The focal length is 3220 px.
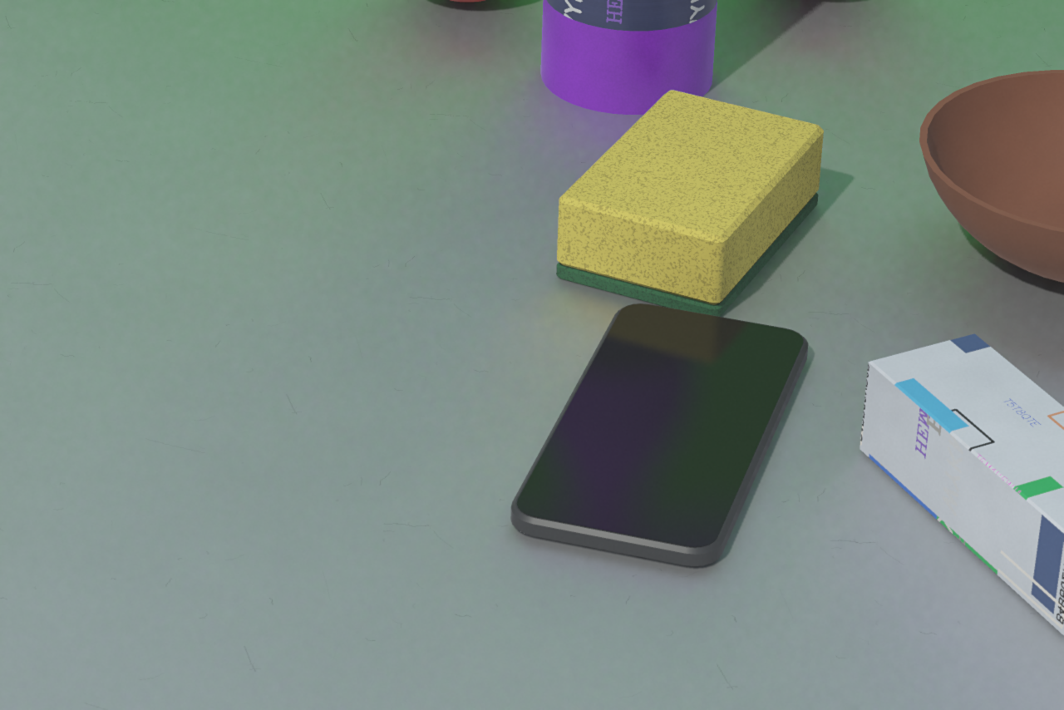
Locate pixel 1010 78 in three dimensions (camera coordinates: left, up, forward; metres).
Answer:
(-0.198, 0.115, 1.336)

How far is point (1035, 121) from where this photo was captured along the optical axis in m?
1.342

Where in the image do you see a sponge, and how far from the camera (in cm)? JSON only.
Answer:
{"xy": [689, 203], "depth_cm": 125.0}

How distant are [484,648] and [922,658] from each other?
0.475 ft

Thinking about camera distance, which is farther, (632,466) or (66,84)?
(66,84)

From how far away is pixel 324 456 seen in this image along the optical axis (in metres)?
1.158

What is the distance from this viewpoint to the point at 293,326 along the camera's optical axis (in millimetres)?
1234

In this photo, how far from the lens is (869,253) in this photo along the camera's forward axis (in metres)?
1.295

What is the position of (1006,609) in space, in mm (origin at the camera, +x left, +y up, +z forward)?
(-160, -86, 1090)

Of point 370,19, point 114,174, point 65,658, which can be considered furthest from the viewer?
point 370,19

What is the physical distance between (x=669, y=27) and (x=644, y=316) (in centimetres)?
19.0

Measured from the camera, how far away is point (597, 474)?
1138mm

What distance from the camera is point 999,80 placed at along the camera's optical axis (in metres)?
1.334

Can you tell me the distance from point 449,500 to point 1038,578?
8.18 inches

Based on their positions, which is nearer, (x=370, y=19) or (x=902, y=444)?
(x=902, y=444)

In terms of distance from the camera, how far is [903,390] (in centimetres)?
113.5

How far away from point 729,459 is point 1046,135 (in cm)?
27.3

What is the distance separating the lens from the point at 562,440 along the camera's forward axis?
1.156 m
